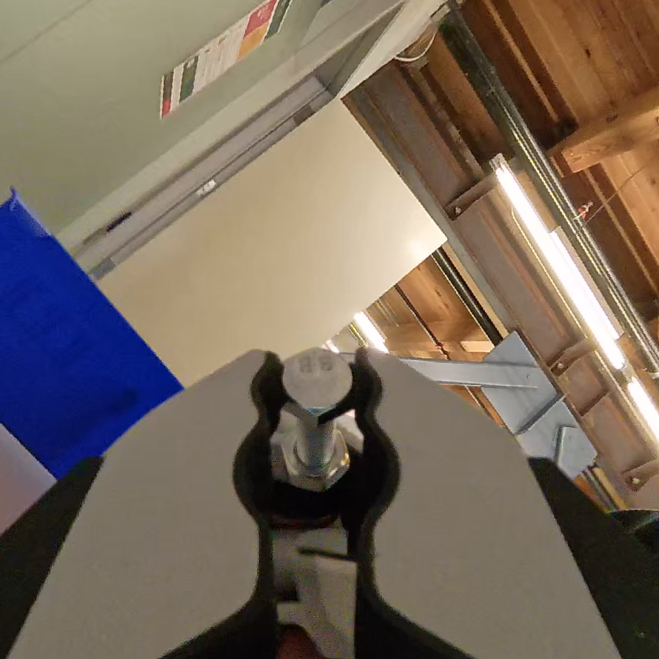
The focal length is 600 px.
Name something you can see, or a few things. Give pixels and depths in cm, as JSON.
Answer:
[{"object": "bolt", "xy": [314, 383], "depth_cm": 12.9}]

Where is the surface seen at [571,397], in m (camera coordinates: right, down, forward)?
(1.678, 0.502, 4.146)

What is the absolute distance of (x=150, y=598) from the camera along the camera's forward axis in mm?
68

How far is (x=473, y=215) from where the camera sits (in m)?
3.880

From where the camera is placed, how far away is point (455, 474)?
0.090 meters

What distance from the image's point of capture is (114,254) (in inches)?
116.51

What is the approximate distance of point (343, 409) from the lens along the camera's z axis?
130mm

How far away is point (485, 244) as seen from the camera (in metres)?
3.942

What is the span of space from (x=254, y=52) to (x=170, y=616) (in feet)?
6.336

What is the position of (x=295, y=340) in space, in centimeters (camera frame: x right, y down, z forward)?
(-17.3, 8.3, 306.3)

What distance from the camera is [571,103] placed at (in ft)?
11.676

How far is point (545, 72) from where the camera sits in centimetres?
357.8
